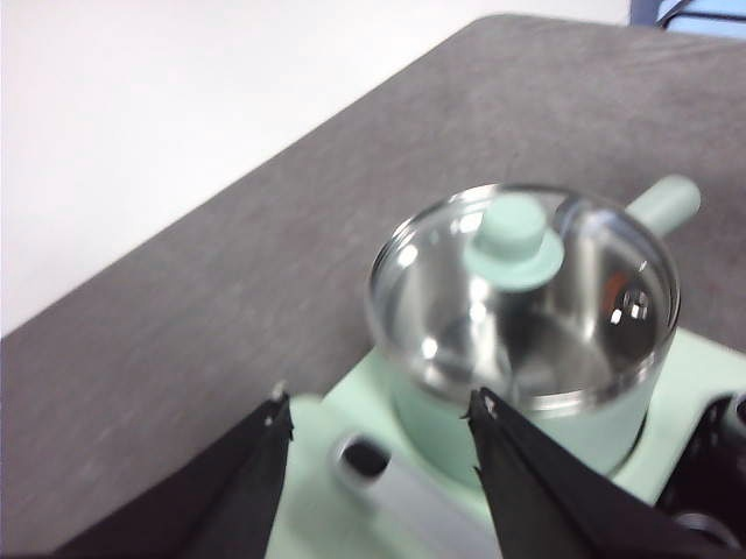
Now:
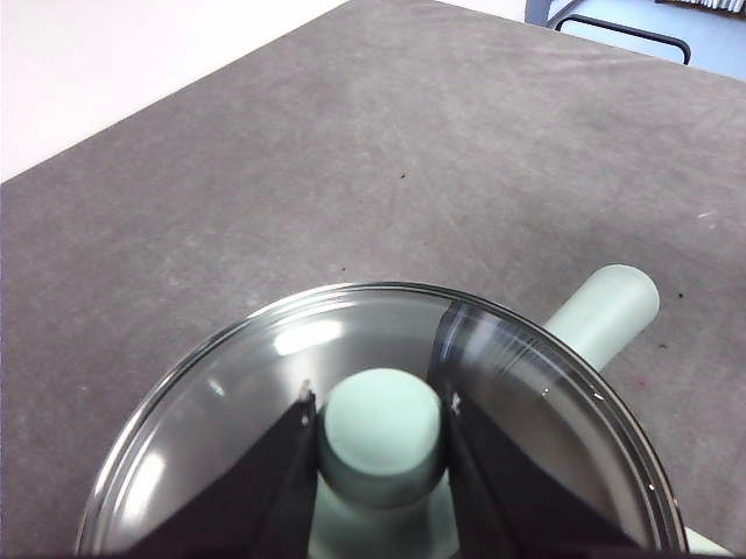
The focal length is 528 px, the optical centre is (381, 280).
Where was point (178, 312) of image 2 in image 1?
[359, 257]
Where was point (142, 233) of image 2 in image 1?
[328, 210]
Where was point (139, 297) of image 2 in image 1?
[331, 249]
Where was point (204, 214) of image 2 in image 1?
[368, 195]
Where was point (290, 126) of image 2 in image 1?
[424, 129]
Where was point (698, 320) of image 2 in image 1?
out of view
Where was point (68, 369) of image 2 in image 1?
[294, 292]
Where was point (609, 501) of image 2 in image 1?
[640, 285]
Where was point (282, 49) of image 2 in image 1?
[413, 73]
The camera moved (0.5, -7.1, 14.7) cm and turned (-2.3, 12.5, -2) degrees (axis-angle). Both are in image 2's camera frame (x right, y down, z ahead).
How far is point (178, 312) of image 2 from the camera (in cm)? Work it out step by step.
Match in image 1: (359, 257)
Lens distortion: small
Without the rotation = (359, 257) rotated by (2.3, -12.5, 2) degrees = (242, 232)
Parallax in y = 232 - 312 = -80 px
Pixels from centre = 232 - 280 = -48 px
Depth = (focal length · move down - pixels from centre · move ahead) / parallax = (528 · (-7.1) - (-48) · 14.7) / (-80) = (-3748.8 - (-705.6)) / (-80) = -3043.2 / (-80) = 38.0 cm
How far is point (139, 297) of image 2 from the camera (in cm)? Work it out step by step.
Match in image 1: (331, 249)
Lens distortion: small
Without the rotation = (331, 249) rotated by (2.3, -12.5, 2) degrees = (212, 222)
Parallax in y = 222 - 297 = -75 px
Pixels from centre = 222 - 280 = -58 px
Depth = (focal length · move down - pixels from centre · move ahead) / parallax = (528 · (-7.1) - (-58) · 14.7) / (-75) = (-3748.8 - (-852.6)) / (-75) = -2896.2 / (-75) = 38.6 cm
